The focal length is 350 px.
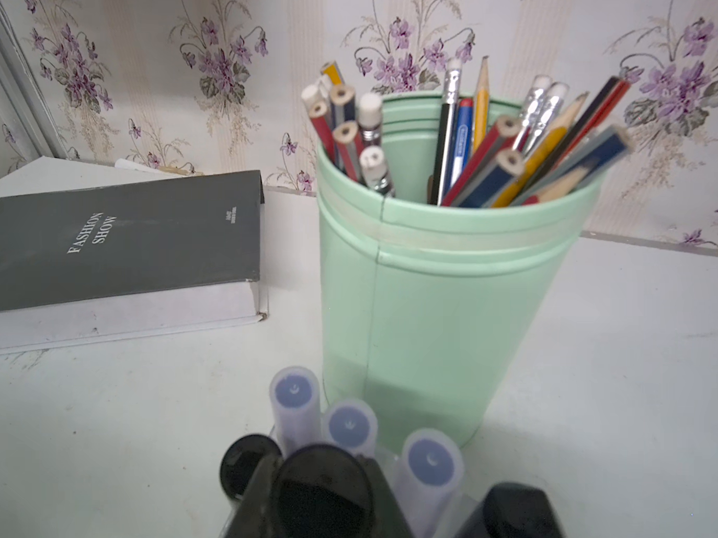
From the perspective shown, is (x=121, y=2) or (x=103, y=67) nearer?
(x=121, y=2)

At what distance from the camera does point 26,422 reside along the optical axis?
7.63 inches

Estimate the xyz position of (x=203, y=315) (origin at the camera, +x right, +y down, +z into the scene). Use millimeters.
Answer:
(-118, 33, 250)

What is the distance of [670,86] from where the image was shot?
1.118 ft

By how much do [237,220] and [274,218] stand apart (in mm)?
84

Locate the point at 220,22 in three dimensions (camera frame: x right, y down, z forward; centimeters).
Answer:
(-15.2, -24.9, 36.8)

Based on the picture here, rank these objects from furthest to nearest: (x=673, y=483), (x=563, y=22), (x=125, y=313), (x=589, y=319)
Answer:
(x=563, y=22)
(x=589, y=319)
(x=125, y=313)
(x=673, y=483)

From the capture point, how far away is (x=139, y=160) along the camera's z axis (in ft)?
1.571

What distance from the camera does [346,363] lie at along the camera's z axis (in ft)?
0.549

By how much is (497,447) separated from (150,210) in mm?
318

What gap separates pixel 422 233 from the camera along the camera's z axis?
10.7cm

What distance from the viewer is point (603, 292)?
1.034 feet

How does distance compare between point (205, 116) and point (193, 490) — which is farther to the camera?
point (205, 116)

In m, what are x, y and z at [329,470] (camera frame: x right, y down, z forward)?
(-0.007, 0.042, 0.077)

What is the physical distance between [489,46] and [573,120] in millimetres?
247

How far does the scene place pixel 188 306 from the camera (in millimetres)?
242

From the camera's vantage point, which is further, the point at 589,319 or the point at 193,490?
the point at 589,319

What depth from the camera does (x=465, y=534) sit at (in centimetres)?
10.5

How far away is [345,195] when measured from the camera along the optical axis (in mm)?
113

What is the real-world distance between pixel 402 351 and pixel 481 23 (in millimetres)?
320

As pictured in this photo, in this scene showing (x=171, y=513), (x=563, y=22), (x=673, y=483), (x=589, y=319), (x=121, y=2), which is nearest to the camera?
(x=171, y=513)

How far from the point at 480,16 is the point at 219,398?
0.368m

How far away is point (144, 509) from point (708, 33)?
0.505 meters
